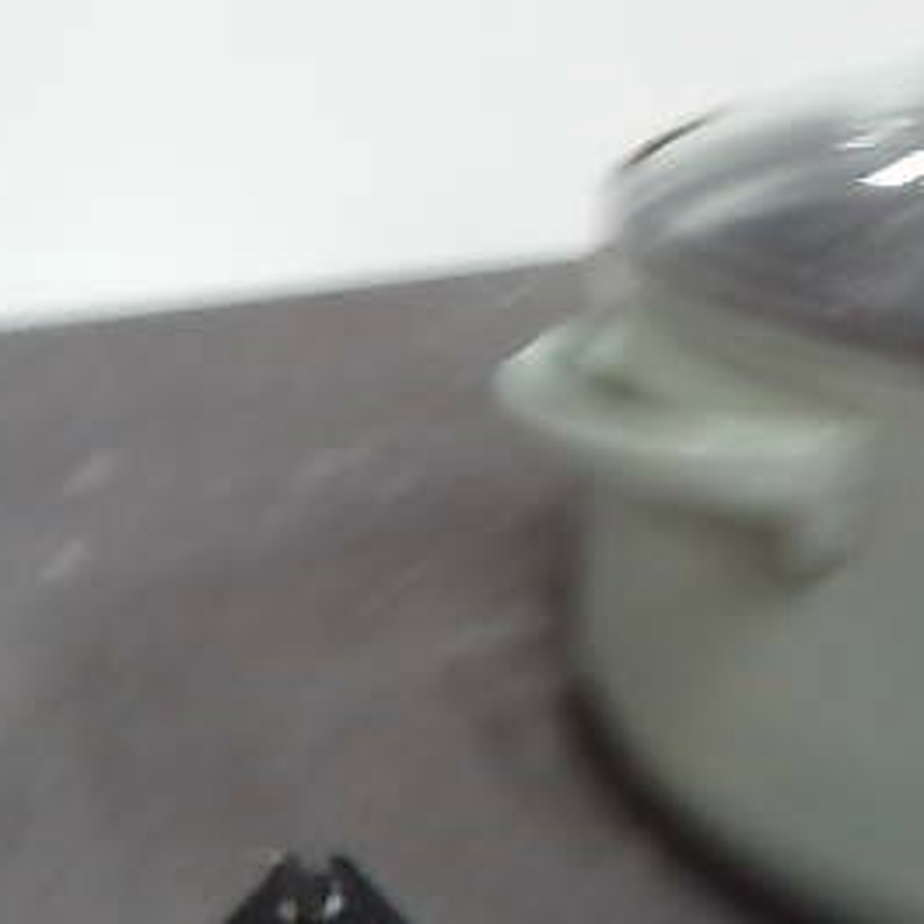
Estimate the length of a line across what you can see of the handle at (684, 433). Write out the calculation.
Physical size ≈ 6.9 cm
Opposite edges: (512, 357), (858, 510)
Size in the image = sqrt((858 - 512)^2 + (510 - 357)^2) = 378 px
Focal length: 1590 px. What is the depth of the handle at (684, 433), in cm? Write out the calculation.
Depth = focal length * physical size / size in the image = 1590 * 6.9 / 378 = 29.0 cm
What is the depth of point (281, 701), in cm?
43.2
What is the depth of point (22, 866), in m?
0.374
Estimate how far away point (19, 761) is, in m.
0.412
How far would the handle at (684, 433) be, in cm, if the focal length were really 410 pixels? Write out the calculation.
Depth = focal length * physical size / size in the image = 410 * 6.9 / 378 = 7.5 cm
